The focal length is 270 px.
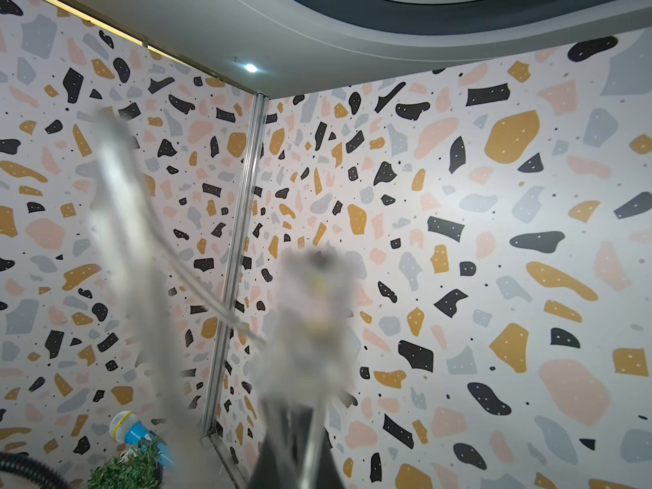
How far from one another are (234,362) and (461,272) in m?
0.656

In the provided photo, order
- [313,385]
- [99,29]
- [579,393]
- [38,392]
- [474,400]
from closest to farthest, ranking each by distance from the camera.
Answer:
[313,385] < [579,393] < [474,400] < [99,29] < [38,392]

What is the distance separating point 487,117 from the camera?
417 mm

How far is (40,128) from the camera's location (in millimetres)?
458

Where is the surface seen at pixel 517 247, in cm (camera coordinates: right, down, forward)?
(24.4, 0.4, 38.6)

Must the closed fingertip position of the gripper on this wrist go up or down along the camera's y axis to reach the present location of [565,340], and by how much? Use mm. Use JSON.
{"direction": "down", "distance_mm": 53}

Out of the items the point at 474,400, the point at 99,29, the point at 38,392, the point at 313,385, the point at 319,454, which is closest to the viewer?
the point at 319,454

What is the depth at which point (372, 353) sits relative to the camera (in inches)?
19.90

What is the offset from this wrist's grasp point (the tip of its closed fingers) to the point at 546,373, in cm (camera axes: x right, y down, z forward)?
(27.0, 9.3, 26.5)

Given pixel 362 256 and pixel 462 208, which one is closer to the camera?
pixel 462 208

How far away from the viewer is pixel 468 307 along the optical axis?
416 mm

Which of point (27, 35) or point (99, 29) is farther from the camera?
point (99, 29)

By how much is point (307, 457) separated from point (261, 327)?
0.693 m

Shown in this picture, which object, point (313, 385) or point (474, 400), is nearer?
point (313, 385)

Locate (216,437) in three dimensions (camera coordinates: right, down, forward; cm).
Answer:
(-33.6, 54.9, 80.2)

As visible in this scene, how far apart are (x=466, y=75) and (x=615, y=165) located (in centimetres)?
21.3

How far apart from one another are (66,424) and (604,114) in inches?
42.32

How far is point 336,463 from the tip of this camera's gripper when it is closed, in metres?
0.563

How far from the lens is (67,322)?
53.9 cm

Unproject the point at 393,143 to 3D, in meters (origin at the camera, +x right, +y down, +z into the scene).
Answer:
(0.117, -0.169, 0.505)

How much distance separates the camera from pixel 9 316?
1.540 feet

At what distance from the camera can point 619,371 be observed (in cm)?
32.5

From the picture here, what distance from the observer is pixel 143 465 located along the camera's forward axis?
293 millimetres

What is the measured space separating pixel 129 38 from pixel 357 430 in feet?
2.822

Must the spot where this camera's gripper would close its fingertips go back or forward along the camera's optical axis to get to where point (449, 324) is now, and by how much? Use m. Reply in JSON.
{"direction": "forward", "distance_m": 0.336}

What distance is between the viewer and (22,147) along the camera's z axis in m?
0.444

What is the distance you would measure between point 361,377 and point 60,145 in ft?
2.353
